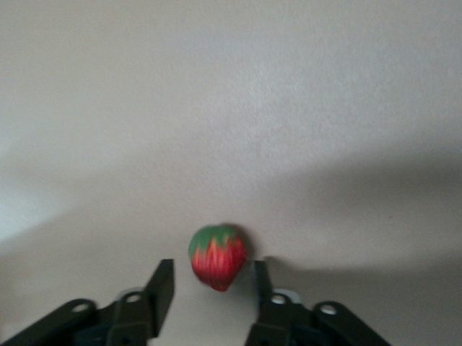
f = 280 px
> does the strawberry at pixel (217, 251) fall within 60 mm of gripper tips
yes
